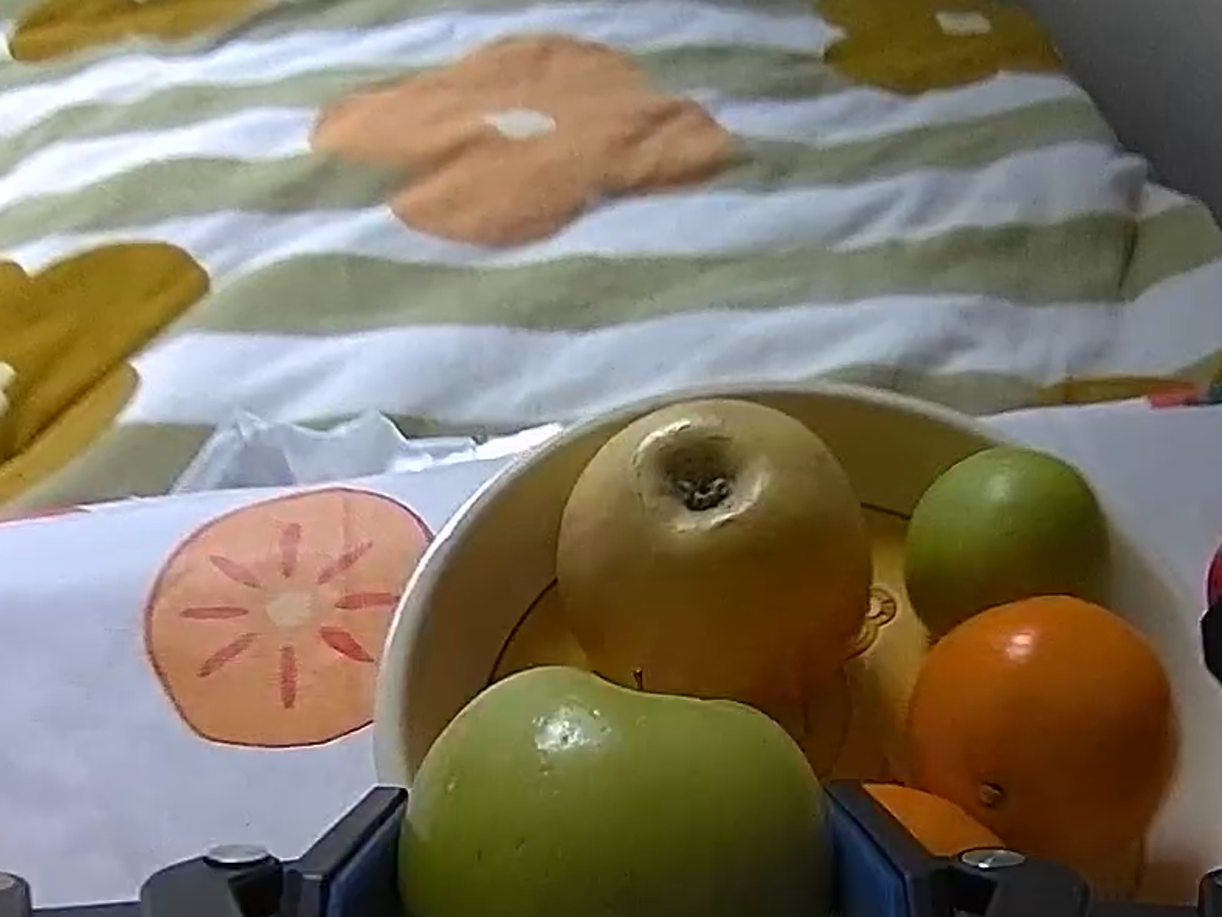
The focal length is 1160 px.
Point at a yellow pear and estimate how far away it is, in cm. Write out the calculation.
Location: (711, 532)
Opposite edges: (559, 526), (870, 569)
Apparent size = √((870 - 559)² + (569 - 526)²) = 314 px
Real size ≈ 7.0 cm
Distance from the camera = focal length · real size / apparent size = 1160 · 7.0 / 314 = 25.9 cm
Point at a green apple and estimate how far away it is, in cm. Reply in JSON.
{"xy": [616, 869], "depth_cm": 11.5}
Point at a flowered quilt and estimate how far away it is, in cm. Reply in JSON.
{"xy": [3, 231], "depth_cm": 70.9}
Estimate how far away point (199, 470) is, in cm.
45.1
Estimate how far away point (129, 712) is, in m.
0.27
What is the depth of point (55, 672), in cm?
28.0
